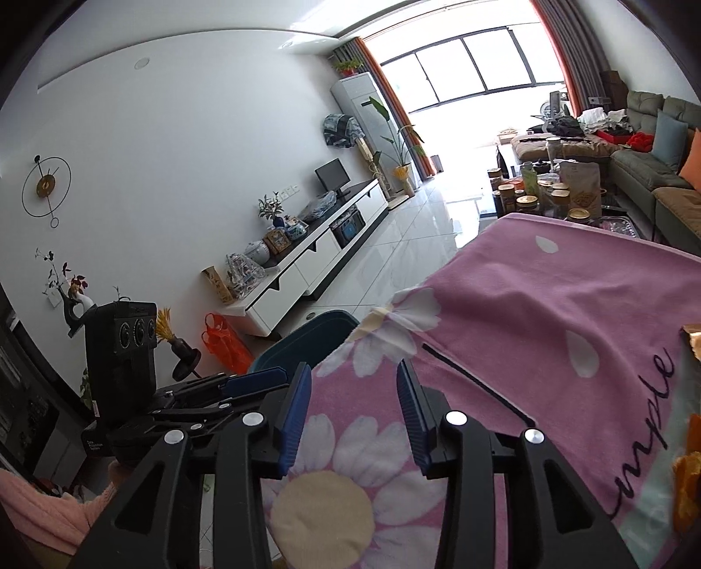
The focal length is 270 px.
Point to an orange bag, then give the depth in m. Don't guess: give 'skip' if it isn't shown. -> (223, 345), 1.51 m
